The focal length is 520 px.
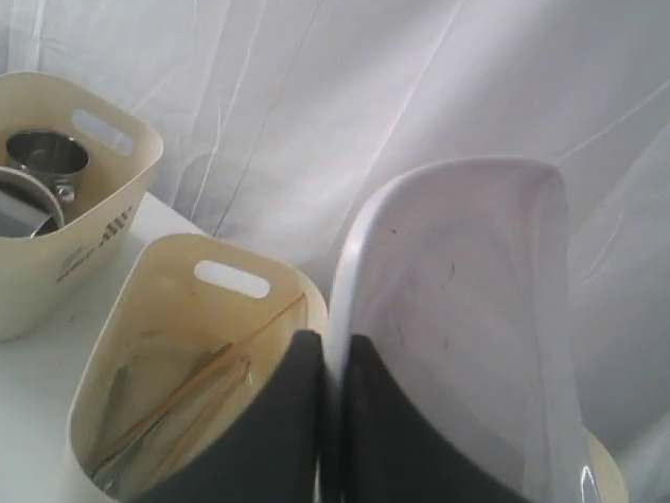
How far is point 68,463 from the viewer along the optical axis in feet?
1.07

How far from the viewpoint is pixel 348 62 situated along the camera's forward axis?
25.08 inches

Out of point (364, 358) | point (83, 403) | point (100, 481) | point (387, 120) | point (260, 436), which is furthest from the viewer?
point (387, 120)

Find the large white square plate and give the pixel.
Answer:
[463, 305]

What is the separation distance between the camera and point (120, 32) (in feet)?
2.47

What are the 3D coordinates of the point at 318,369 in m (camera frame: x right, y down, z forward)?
(-0.003, 0.022, 0.099)

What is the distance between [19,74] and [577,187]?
0.61 metres

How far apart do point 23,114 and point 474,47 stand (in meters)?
0.50

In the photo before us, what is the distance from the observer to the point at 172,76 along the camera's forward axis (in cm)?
75.1

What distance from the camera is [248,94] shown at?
0.71 meters

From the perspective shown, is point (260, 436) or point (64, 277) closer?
point (260, 436)

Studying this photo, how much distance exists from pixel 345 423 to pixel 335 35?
611mm

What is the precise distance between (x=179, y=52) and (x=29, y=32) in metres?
0.28

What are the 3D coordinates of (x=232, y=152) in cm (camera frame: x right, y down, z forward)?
(-15.0, -14.6, 76.2)

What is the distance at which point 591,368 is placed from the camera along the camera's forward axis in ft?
2.21

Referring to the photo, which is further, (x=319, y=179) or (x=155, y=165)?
(x=319, y=179)

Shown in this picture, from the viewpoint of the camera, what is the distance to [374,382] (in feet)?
0.31

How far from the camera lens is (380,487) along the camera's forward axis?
6.4cm
